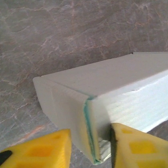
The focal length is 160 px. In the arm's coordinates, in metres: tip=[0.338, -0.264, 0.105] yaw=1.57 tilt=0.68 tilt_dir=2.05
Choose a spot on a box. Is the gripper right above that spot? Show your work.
Box: at (129, 85)
Going straight down, the gripper lands at: (89, 131)
Gap right in the image ≈ 0.026 m
Gap up in the image ≈ 0.025 m
Image right, in the arm's axes = (cos(yaw), sin(yaw)) = (cos(1.57), sin(1.57)) = (0.001, 1.000)
Image up, in the arm's axes = (-sin(yaw), cos(yaw)) = (-1.000, 0.001)
Move = gap right × image right + gap up × image up = 0.026 × (0.001, 1.000) + 0.025 × (-1.000, 0.001) = (-0.025, 0.026) m
New position = tip + move = (0.338, -0.264) + (-0.025, 0.026) = (0.313, -0.238) m
Length of the move = √((-0.025)² + 0.026²) = 0.036 m
Lined up (within 0.02 m)? 0.036 ≥ 0.02, so no
